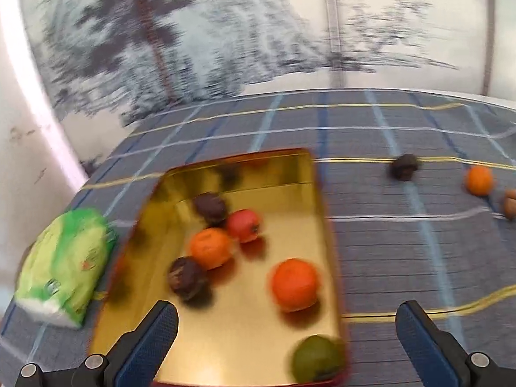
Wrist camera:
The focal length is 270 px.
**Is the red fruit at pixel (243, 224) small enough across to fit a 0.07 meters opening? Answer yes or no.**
yes

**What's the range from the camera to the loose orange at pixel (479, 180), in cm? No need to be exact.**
25

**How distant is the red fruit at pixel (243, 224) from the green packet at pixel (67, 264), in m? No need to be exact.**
0.19

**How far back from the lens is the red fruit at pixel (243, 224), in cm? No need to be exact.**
24

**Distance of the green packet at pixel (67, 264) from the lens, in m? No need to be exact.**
0.21

